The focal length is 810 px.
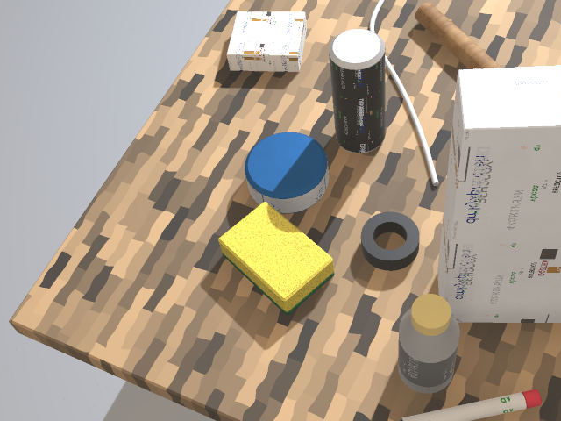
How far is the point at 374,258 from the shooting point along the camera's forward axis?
0.768 m

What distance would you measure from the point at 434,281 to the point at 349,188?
0.136 metres

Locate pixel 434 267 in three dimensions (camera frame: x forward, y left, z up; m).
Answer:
(0.775, -0.146, -0.054)

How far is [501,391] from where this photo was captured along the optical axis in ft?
2.296

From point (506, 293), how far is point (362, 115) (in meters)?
0.229

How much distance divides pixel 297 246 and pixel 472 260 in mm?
181

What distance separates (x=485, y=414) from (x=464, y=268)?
12.6 centimetres

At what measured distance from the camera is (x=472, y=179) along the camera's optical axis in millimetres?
560

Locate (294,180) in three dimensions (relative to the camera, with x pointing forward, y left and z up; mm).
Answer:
(807, -14, 30)

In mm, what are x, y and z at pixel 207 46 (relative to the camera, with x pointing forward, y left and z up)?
(979, 89, 199)

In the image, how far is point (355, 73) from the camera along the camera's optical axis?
2.483 ft

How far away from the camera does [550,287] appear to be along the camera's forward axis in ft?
2.221

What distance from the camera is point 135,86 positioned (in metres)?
2.271

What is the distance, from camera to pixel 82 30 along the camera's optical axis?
2429mm

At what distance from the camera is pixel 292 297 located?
744 mm

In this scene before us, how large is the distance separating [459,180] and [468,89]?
0.064 meters

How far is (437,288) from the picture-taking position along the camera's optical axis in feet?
2.499
